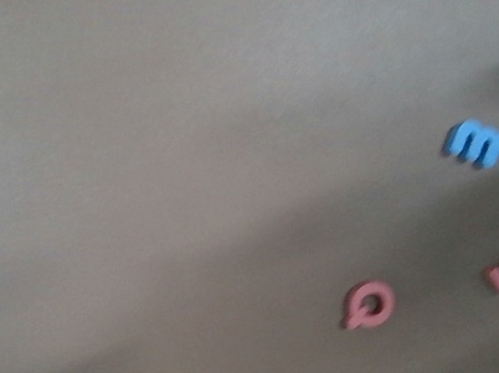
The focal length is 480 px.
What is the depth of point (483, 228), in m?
0.350
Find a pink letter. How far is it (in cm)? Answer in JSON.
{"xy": [359, 316], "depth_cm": 34.0}
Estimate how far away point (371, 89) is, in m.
0.318
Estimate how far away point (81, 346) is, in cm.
32.0
